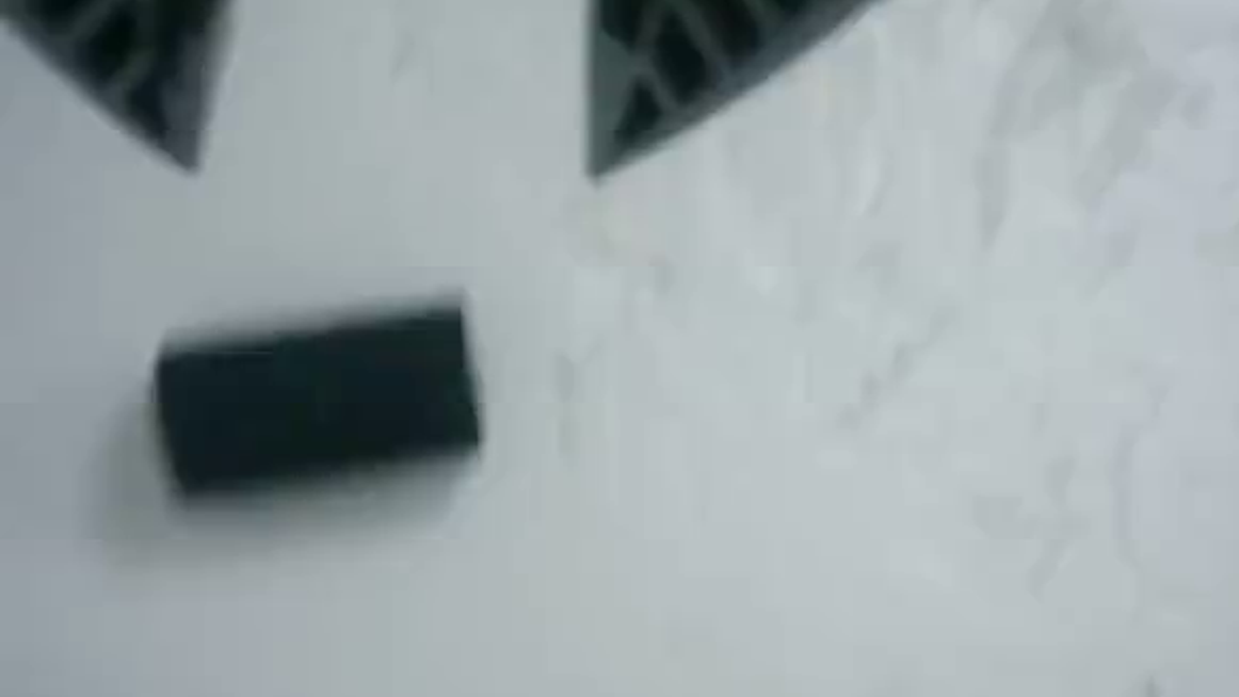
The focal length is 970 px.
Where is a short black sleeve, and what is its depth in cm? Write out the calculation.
Pixel: (316, 395)
Opposite edges: (164, 424), (474, 378)
Apparent span = sqrt((474 - 164)**2 + (424 - 378)**2) = 313 px
Actual span ~ 7.6 cm
Depth = focal length * actual span / apparent span = 970 * 7.6 / 313 = 23.6 cm
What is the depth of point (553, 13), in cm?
22.6
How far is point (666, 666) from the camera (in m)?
0.242
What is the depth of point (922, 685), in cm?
23.5
